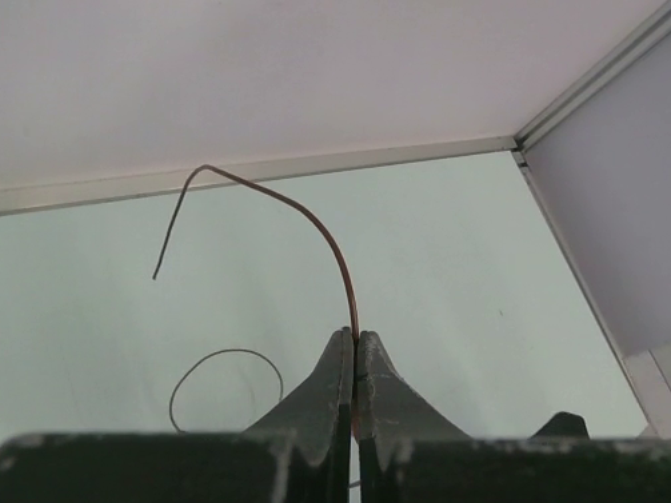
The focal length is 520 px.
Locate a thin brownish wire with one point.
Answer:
(322, 228)

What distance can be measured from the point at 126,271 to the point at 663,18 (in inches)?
28.31

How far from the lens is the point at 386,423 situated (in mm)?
79

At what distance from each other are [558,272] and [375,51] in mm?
443

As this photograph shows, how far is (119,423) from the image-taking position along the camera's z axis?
451 millimetres

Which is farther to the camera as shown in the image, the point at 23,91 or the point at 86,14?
the point at 23,91

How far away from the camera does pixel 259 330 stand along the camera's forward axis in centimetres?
53.7

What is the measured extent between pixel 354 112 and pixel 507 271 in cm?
30.7

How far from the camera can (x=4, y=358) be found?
0.44 meters

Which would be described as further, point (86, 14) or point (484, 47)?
point (484, 47)

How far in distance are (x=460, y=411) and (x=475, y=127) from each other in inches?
16.74

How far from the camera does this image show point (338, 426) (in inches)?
3.17

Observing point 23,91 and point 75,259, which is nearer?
point 23,91

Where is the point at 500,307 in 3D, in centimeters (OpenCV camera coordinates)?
(22.2, 7.5, 68.5)

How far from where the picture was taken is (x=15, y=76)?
1.284 feet

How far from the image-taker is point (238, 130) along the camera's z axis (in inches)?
21.91

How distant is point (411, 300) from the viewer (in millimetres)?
631

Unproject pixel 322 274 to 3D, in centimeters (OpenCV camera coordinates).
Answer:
(-1.5, 2.6, 59.6)
